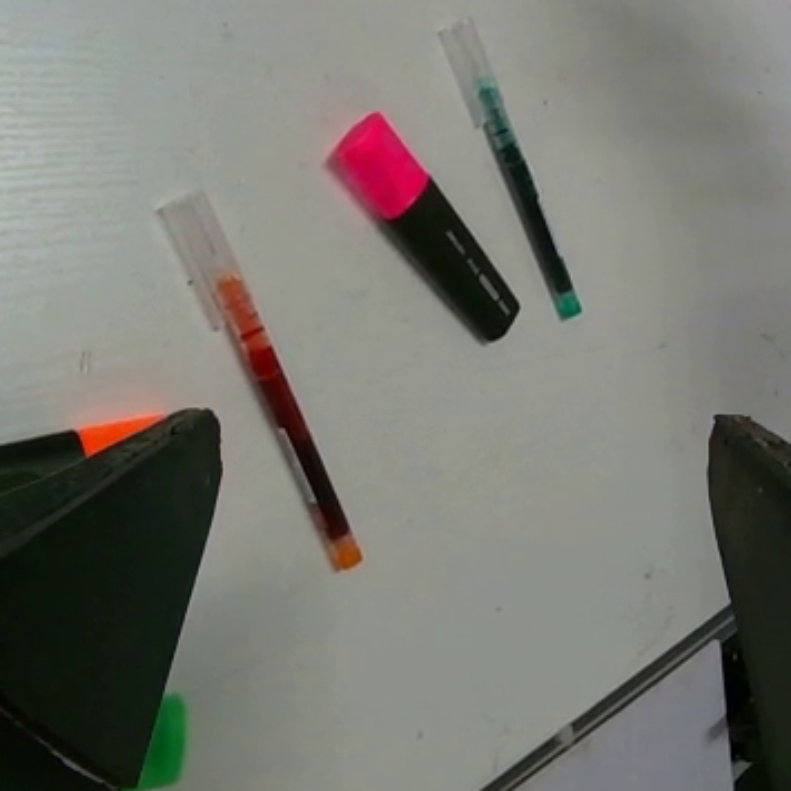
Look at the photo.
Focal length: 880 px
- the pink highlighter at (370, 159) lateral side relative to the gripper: left
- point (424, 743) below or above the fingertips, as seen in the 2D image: below
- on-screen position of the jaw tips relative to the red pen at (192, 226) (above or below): below
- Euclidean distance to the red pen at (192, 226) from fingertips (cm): 16.9
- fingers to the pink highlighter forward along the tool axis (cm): 17.3
